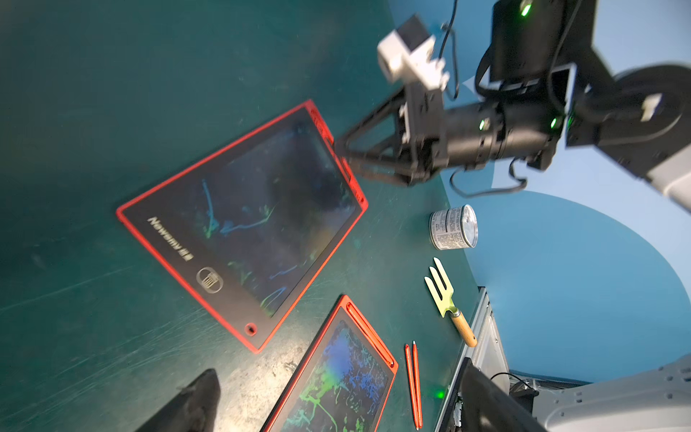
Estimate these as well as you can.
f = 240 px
Q1. Of the point at 318,372 and the tin can @ 452,226, which is a longer way from the camera?
A1. tin can @ 452,226

Q2. Of the green garden fork @ 448,302 and the point at 498,350, which is a longer way from the camera?
A2. point at 498,350

Q3. Of the point at 184,274 and the point at 562,280, which is a longer way from the camera?
A3. point at 562,280

Q4. Of the point at 515,328 and the point at 205,312, which is a longer way from the camera?
A4. point at 515,328

Q5. depth of the point at 232,158
Measure in mm. Number only.
A5. 209

Q6. How far apart, point to point, are the green garden fork @ 448,302 and the tin can @ 452,226 in mm? Number only.
A6. 140

Q7. dist the point at 205,312 to the point at 515,328 in mm? Number only.
A7. 743

